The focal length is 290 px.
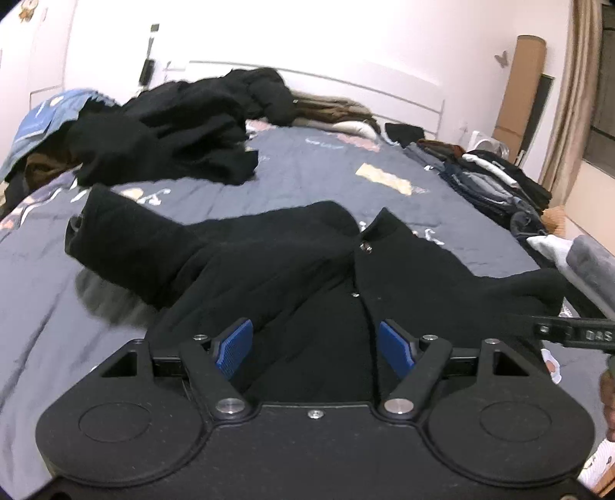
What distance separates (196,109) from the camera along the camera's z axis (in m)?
0.583

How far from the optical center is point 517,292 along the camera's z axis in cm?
32.7

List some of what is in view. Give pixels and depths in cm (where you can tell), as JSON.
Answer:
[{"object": "white headboard", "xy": [346, 85], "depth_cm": 161.1}, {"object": "grey-blue bedspread", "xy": [308, 173], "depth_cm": 76.1}, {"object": "black quilted jacket", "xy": [292, 269], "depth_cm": 26.8}, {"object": "light blue garment", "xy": [42, 119]}]

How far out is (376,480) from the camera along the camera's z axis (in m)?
0.036

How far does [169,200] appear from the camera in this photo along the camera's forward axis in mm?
462

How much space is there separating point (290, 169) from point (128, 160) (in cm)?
42.8

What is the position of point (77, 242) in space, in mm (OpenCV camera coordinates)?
(-212, -10, 187)

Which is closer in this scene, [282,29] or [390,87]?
[282,29]

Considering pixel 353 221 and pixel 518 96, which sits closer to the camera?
pixel 353 221

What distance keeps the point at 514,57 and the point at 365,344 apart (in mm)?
2512

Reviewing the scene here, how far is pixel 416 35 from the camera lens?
4.762 ft

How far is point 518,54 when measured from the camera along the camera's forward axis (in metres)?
1.378

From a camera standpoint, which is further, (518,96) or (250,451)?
(518,96)

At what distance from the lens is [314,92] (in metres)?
1.617

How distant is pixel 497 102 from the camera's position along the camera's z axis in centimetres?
172.7

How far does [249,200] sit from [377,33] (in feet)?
5.584

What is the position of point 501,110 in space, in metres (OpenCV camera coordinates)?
(1.444, -1.128, 1.699)

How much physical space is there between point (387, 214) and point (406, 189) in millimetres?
508
